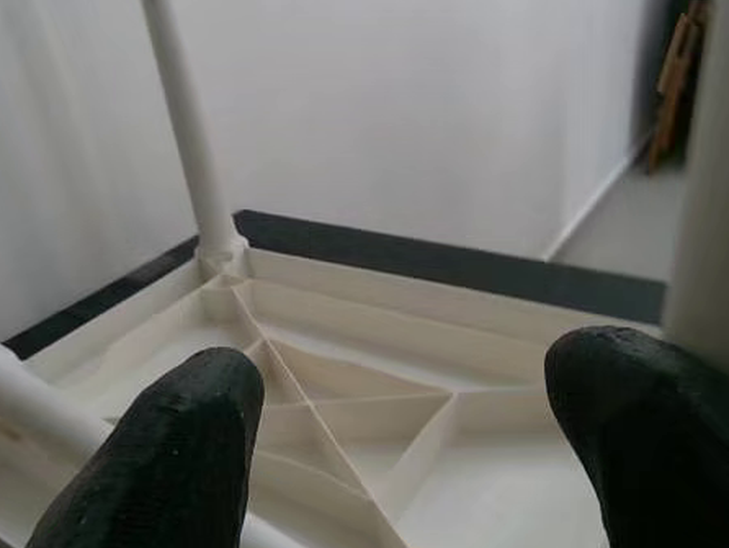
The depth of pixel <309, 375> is 465 millimetres.
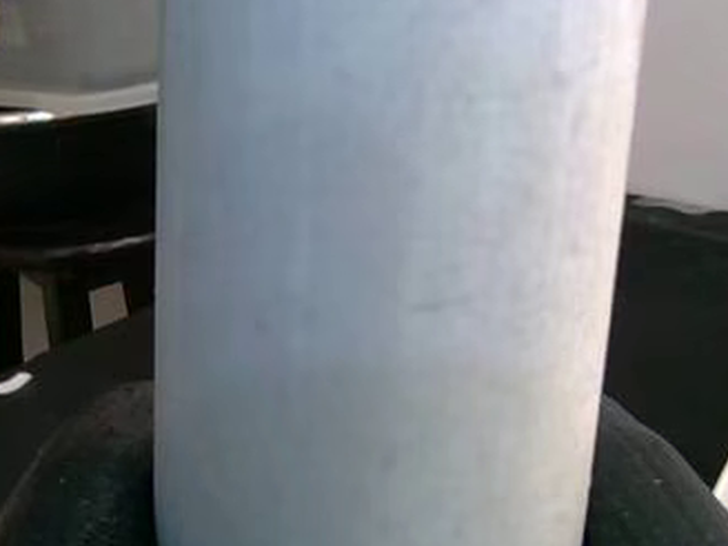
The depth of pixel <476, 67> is 56 millimetres.
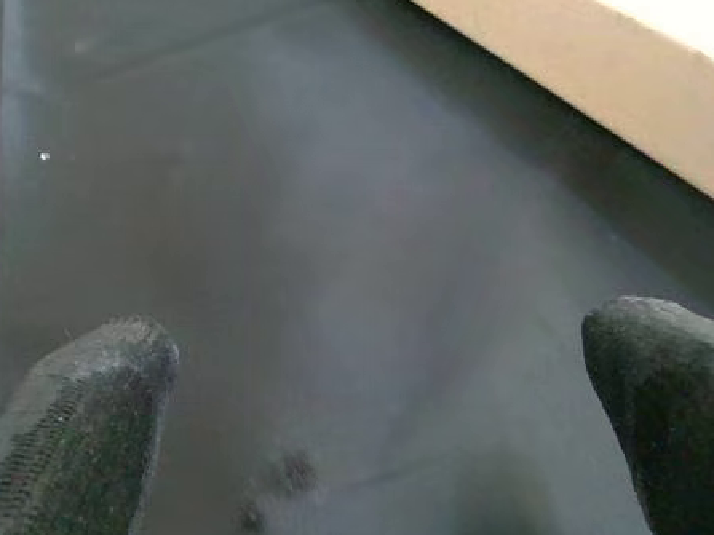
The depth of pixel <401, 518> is 124 millimetres.
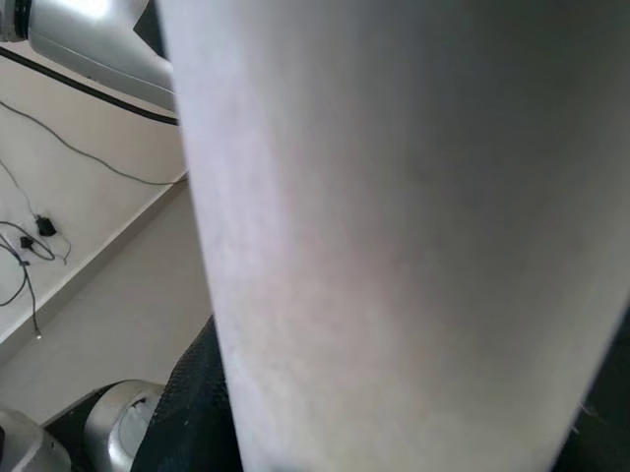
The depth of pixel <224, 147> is 48 millimetres.
